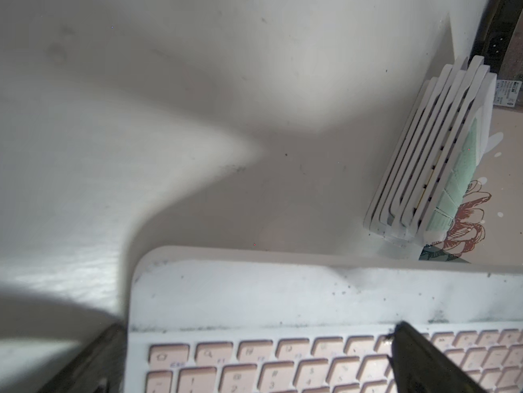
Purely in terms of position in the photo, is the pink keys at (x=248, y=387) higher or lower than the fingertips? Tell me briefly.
In the photo, the pink keys at (x=248, y=387) appears lower than the fingertips.
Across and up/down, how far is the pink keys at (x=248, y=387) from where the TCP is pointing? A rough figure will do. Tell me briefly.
About 0.00 m to the left and 0.03 m down.
